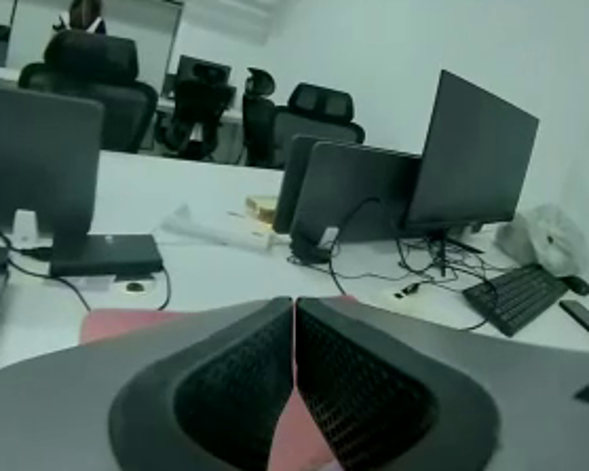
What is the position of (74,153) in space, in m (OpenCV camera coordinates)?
(-0.355, -0.114, 0.441)

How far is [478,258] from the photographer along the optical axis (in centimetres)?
89.9

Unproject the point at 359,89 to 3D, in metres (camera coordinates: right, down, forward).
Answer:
(0.455, -0.970, 1.971)

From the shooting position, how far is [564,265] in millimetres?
839

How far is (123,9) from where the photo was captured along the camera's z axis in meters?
2.470

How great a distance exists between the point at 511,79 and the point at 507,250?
763 millimetres

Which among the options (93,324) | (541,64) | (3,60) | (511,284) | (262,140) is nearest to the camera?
(93,324)

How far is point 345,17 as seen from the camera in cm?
203.2

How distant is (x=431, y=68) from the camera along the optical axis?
1.475 metres

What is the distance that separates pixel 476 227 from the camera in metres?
1.060

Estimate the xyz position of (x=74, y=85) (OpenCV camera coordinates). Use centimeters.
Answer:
(-79.9, -49.1, 91.4)

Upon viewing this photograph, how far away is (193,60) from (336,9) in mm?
1394

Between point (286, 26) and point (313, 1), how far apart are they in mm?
527

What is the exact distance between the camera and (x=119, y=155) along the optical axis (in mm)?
996

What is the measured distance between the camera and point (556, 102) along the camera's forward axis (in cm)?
97.6

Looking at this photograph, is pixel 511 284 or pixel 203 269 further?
pixel 511 284

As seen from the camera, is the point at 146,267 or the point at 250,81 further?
the point at 250,81

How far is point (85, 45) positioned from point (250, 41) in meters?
2.702

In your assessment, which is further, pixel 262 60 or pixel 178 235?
pixel 262 60

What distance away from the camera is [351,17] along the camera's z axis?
197.2 centimetres

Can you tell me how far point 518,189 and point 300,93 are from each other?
1105 mm

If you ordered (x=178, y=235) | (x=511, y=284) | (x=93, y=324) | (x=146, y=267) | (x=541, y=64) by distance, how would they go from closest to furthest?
(x=93, y=324) < (x=146, y=267) < (x=178, y=235) < (x=511, y=284) < (x=541, y=64)

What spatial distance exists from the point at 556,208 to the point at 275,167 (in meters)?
1.293
